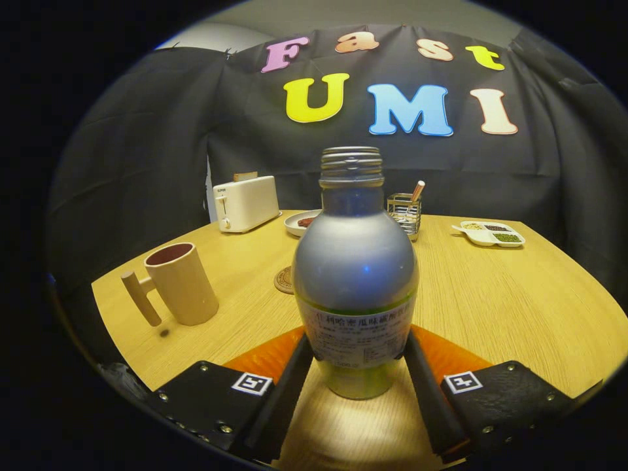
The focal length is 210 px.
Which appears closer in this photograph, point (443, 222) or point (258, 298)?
point (258, 298)

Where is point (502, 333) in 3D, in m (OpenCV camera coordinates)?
(0.196, 0.123, 0.140)

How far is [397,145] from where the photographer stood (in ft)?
2.198

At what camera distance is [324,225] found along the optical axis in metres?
0.091

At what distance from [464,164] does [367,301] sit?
0.764 meters

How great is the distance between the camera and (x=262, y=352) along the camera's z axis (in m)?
0.104

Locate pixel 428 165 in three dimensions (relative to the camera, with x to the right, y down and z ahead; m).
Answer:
(0.385, -0.292, 0.637)

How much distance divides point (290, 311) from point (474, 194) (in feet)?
2.369

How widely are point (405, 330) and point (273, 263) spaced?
1.060ft

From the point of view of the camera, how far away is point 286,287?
12.09 inches

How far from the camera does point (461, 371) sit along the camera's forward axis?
0.207 ft

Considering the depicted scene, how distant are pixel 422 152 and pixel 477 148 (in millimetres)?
213

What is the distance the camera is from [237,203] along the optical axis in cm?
59.7

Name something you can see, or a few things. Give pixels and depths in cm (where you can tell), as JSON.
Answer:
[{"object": "uncapped bottle", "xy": [355, 261], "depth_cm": 7.8}, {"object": "tan cup", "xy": [180, 282], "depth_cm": 22.6}, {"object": "small plate", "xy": [303, 222]}, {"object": "wire holder", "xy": [404, 214]}, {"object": "round brown coaster", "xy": [283, 280], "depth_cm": 32.8}, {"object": "white toaster", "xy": [245, 203], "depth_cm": 61.7}]

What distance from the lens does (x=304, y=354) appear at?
111mm

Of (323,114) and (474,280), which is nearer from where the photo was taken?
(474,280)

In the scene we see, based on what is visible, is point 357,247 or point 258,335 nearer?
point 357,247

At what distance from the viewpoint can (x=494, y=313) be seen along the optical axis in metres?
0.170
